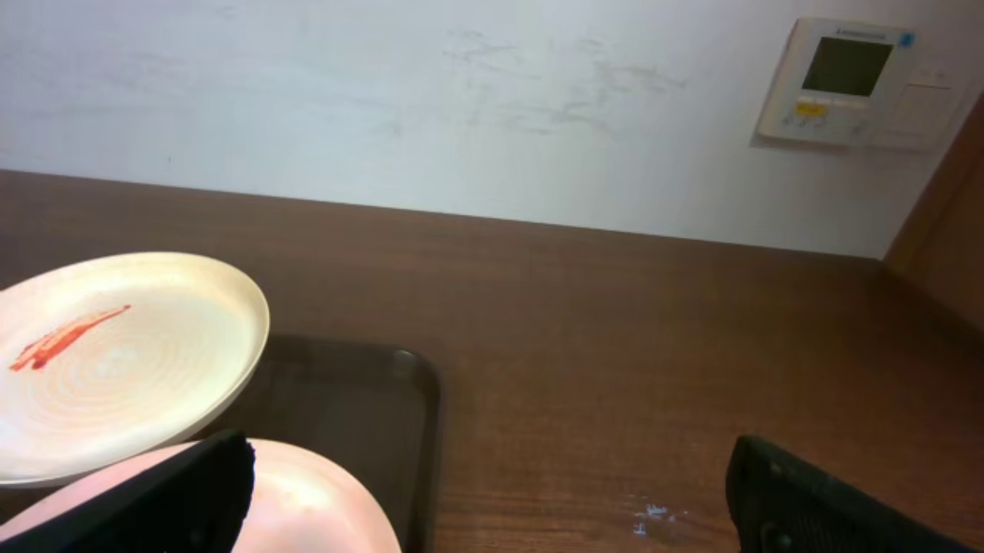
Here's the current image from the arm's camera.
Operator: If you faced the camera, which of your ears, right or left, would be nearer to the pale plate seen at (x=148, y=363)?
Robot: right
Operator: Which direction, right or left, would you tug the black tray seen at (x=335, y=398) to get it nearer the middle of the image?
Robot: right
